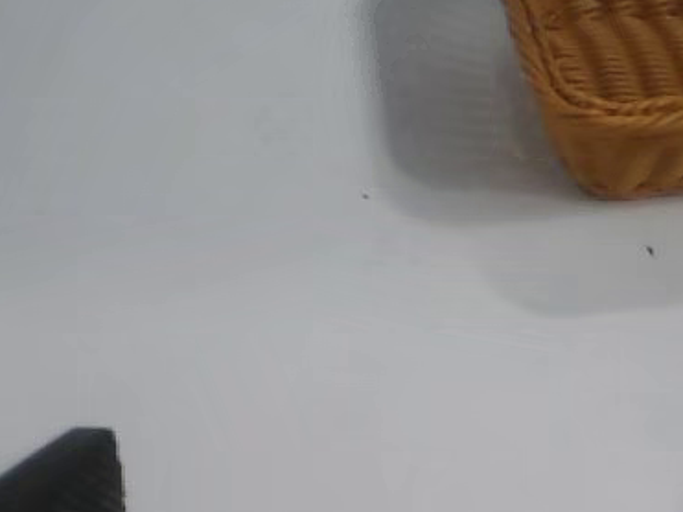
Please tell me the depth of point 289,488 as seen from the camera. Use a full sentence. Judging by eye, point 289,488 is 35.5 centimetres from the camera.
Please tell me the depth of point 124,336 as seen from the camera. Use a full sentence. In camera coordinates, point 124,336 has a depth of 40.5 centimetres.
In this picture, how far from the camera is point 418,122? Use a full sentence. Point 418,122 lies at roughly 46.9 centimetres from the camera.
Length of the straight line joining point 17,369 and point 418,122? Use a full sentence. Measured point to point, point 17,369 and point 418,122 are 21.3 centimetres apart.
Tell me the distance from the camera to point 83,54. Use a full sentence. Relative to the camera, point 83,54 sits at a depth of 52.0 centimetres.
point 17,369 further than 20 centimetres from cam
Return a boolean. True
